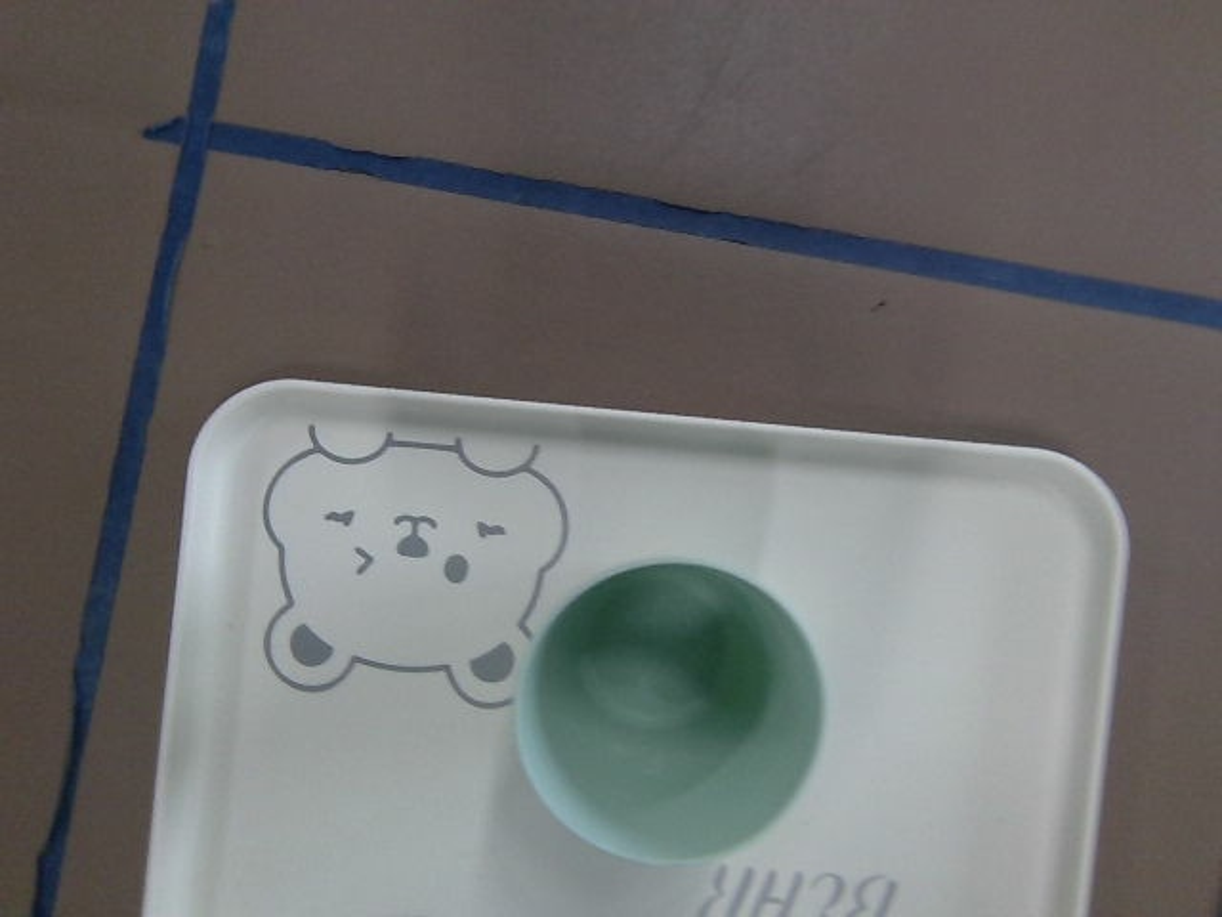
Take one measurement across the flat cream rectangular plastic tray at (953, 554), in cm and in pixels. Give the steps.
True span ~ 31.5 cm
Edge pixels: (170, 643), (1108, 731)
Apparent span = sqrt((1108 - 170)**2 + (731 - 643)**2) = 942 px
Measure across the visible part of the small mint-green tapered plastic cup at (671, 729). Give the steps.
True span ~ 10.0 cm
Edge pixels: (671, 562), (671, 862)
Apparent span = 862 - 562 = 300 px
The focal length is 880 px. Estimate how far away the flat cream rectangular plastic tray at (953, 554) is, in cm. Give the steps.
Depth = focal length * true span / apparent span = 880 * 31.5 / 942 = 29.4 cm
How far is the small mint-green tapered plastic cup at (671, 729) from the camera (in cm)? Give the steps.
Depth = focal length * true span / apparent span = 880 * 10.0 / 300 = 29.3 cm
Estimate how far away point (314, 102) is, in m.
0.302
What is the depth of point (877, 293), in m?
0.301
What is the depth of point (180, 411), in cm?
30.1
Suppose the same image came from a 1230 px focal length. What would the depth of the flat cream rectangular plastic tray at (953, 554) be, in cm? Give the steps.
Depth = focal length * true span / apparent span = 1230 * 31.5 / 942 = 41.1 cm
